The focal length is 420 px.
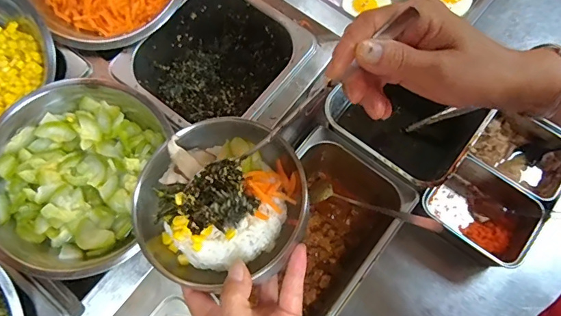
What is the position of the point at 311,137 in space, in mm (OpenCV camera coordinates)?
(41, -26, 550)

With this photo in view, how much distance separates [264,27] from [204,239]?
0.889 feet

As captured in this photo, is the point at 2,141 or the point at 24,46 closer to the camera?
the point at 2,141

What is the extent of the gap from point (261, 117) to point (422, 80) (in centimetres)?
20.1

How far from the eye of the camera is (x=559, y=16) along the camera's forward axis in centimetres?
75.4

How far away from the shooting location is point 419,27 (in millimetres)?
256

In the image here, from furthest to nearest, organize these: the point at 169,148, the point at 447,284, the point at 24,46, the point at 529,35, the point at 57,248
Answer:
the point at 529,35
the point at 447,284
the point at 24,46
the point at 57,248
the point at 169,148

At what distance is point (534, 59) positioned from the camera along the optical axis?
0.932ft

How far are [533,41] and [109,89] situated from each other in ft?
2.310

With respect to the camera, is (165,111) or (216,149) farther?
(165,111)

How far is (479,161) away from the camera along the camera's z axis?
1.907ft

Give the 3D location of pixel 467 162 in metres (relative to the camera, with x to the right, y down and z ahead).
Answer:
(0.265, 0.006, 0.596)

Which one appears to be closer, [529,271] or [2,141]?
[2,141]

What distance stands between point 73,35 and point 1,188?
0.585ft

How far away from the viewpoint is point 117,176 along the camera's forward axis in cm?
41.8

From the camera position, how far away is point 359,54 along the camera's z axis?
10.03 inches

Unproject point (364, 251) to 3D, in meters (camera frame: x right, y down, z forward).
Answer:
(0.114, 0.127, 0.574)

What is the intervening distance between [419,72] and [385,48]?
25mm

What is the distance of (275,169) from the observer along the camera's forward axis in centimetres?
36.8

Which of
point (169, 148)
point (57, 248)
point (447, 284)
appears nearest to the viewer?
point (169, 148)

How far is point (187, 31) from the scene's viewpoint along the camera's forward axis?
501mm

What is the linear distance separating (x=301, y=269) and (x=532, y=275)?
43.2 cm

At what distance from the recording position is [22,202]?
0.394 metres
